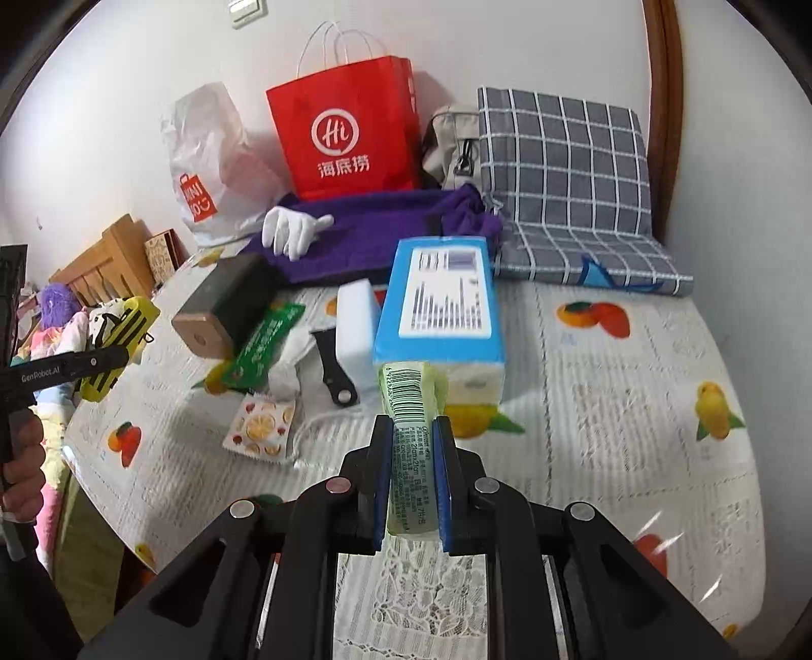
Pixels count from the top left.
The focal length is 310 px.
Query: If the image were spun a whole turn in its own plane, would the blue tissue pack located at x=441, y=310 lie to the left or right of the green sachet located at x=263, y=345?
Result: Right
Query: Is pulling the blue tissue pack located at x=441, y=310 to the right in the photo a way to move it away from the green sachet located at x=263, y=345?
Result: Yes
